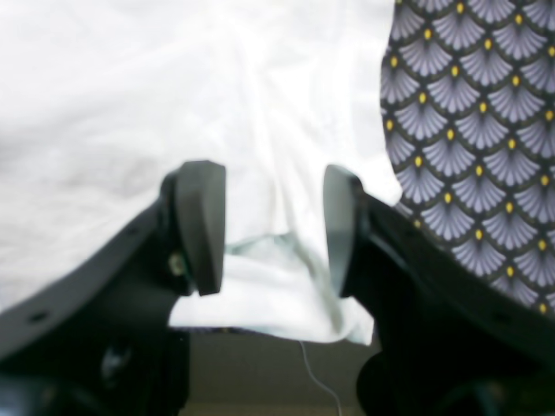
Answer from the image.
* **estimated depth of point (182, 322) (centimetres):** 17.7
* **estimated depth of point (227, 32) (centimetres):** 18.7
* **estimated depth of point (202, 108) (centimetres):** 18.5
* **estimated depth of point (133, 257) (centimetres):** 7.2
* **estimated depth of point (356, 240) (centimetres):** 8.6
